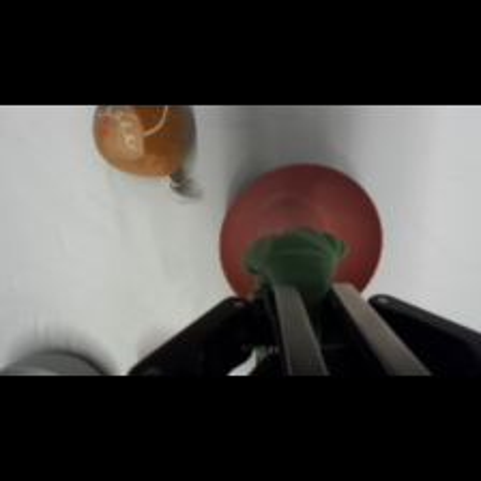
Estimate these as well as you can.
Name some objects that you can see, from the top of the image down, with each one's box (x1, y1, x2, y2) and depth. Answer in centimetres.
- orange-brown gingerbread toy: [94, 105, 187, 176], 22.9 cm
- red bowl: [221, 165, 382, 296], 30.2 cm

